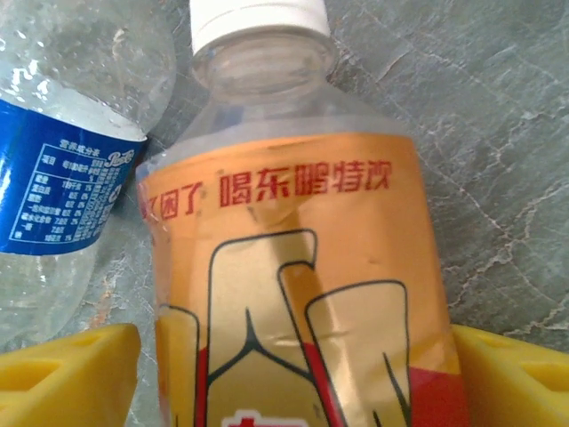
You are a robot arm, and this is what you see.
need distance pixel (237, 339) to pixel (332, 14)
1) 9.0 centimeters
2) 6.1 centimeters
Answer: 1
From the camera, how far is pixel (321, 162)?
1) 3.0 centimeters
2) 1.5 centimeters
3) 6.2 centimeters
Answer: 3
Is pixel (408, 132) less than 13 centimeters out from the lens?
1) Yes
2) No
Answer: 1
